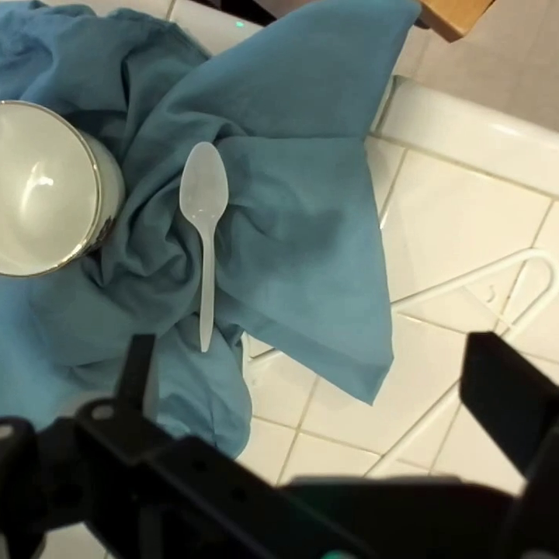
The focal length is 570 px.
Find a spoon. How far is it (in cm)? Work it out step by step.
Pixel: (204, 192)
Edge pixels: (204, 142), (204, 352)
Span in the image = 352 - 142 = 210 px
Real span ~ 14.0 cm
Depth = focal length * real span / span in the image = 570 * 14.0 / 210 = 38.0 cm
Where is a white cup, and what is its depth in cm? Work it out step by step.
Pixel: (25, 177)
Edge pixels: (10, 101), (39, 274)
Span in the image = sqrt((39 - 10)**2 + (274 - 101)**2) = 175 px
Real span ~ 9.0 cm
Depth = focal length * real span / span in the image = 570 * 9.0 / 175 = 29.3 cm
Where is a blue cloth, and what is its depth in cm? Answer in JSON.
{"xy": [276, 99], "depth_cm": 36.5}
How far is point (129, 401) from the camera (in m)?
0.124
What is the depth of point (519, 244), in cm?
40.9
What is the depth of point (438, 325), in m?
0.423
